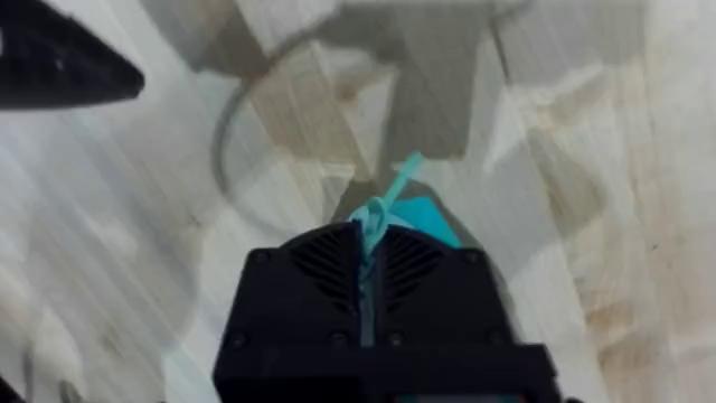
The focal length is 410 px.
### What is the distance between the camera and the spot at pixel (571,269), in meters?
About 0.262 m from the camera.

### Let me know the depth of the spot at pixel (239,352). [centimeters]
Maybe 12.0 cm.

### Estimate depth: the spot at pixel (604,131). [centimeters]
Somewhere near 22.7 cm.

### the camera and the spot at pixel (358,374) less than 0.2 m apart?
Yes.

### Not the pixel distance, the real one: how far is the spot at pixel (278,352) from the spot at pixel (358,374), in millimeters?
Estimated: 24 mm.

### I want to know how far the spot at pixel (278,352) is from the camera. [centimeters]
About 11.5 cm from the camera.

